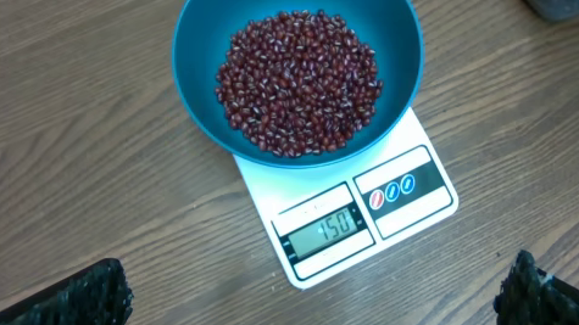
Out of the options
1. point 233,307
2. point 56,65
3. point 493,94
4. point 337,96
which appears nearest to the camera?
point 337,96

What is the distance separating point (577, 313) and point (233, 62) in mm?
286

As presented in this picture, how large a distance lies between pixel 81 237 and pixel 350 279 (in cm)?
22.7

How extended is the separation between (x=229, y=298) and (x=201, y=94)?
164mm

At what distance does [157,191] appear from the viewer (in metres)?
0.352

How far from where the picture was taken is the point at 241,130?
0.308 meters

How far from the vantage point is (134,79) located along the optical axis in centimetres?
37.8

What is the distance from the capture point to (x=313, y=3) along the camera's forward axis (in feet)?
1.063

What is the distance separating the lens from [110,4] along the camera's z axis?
15.67 inches

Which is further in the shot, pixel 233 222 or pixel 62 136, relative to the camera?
pixel 62 136

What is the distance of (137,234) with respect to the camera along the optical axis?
34.6cm

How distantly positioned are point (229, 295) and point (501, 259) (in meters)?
0.227

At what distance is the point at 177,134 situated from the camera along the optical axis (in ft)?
1.192

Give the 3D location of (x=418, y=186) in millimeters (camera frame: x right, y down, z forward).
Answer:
(107, 20, 321)

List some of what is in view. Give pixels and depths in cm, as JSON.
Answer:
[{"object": "white scale", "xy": [419, 185], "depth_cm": 32.1}, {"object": "blue bowl", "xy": [194, 44], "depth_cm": 28.9}]

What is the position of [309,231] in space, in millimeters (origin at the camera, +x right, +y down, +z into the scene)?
(16, 55, 319)

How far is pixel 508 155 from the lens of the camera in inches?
13.35
